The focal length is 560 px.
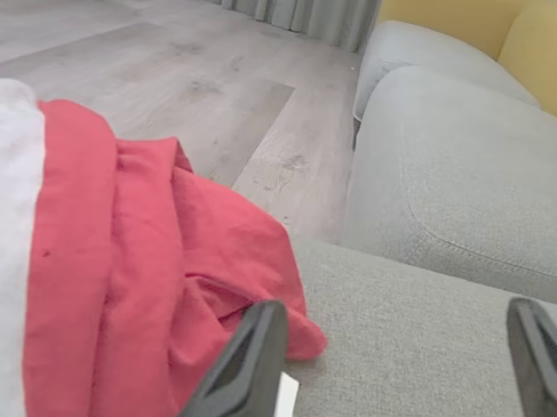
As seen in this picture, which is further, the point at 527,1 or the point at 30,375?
the point at 527,1

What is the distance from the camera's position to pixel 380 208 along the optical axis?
723 millimetres

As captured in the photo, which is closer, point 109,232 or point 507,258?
point 109,232

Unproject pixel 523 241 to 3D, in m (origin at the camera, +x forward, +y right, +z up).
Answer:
(0.604, 0.279, -0.036)

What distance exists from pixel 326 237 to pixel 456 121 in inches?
16.08

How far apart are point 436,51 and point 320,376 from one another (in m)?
1.809

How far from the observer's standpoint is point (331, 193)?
4.875 ft

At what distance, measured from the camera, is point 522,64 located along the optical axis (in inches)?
86.18

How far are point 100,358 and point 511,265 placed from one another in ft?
1.628

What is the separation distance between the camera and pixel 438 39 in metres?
2.315

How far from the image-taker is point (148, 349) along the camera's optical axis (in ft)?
0.647

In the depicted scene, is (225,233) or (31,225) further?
(225,233)

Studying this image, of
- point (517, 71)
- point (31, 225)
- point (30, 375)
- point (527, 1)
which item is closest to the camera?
point (30, 375)

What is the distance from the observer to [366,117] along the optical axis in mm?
1476

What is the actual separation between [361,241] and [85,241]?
0.551 m

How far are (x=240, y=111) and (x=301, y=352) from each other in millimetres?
1682

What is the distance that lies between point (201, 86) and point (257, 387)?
6.622 feet

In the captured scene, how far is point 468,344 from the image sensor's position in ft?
1.076

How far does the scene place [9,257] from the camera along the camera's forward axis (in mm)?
195

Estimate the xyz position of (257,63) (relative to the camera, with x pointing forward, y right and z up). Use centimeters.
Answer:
(259.4, -7.6, 62.9)

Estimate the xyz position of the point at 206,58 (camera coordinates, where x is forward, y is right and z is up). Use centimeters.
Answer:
(240.5, -27.1, 59.1)

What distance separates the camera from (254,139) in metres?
1.702

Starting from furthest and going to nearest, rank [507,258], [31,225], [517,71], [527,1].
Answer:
[527,1] > [517,71] > [507,258] > [31,225]
